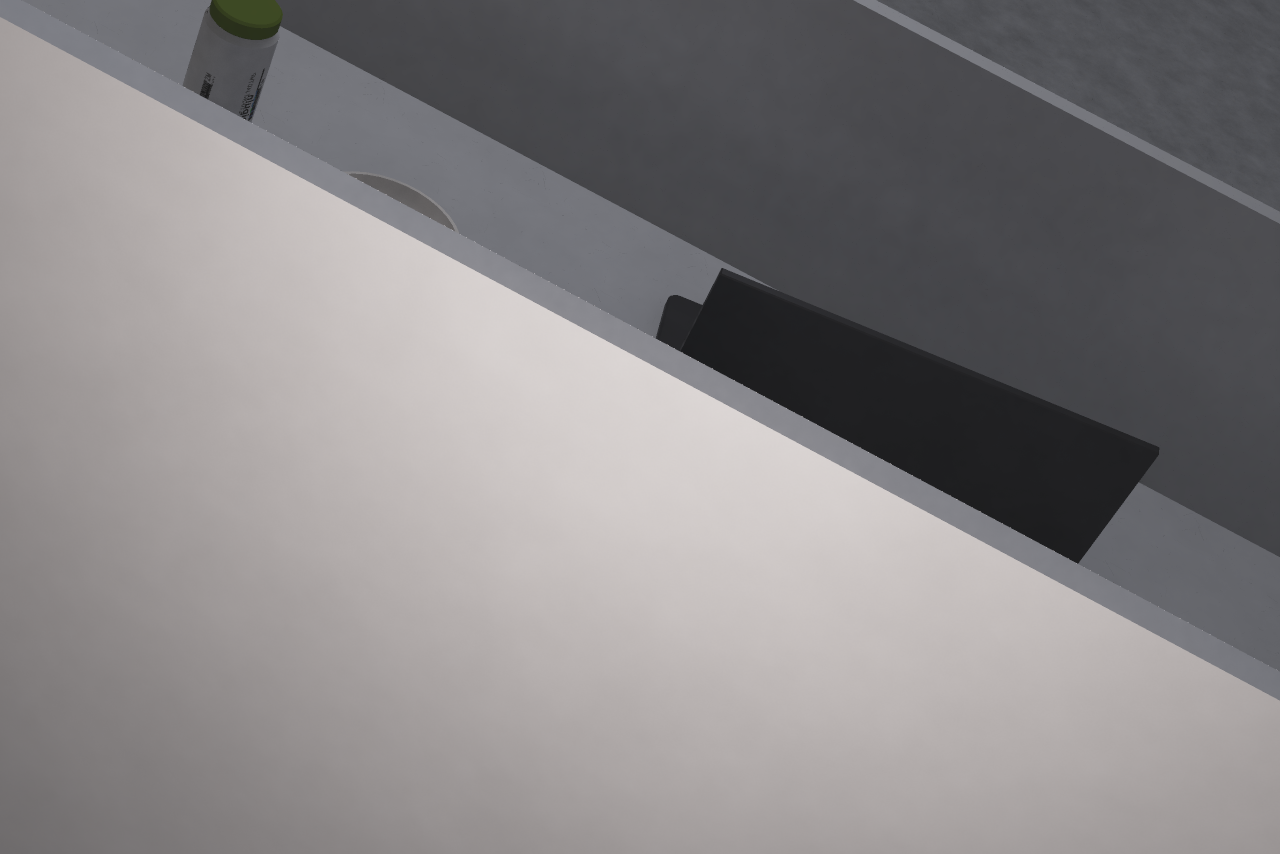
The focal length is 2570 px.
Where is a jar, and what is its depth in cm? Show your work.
Pixel: (234, 53)
Opposite edges: (196, 40), (270, 63)
Size in pixels = sqrt((270 - 196)^2 + (63 - 40)^2) = 77 px
Actual size: about 6.0 cm
Distance from the camera = focal length * actual size / size in pixels = 2570 * 6.0 / 77 = 200.3 cm
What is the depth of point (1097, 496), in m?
1.909
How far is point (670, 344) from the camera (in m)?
2.113
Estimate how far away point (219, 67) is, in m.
2.025
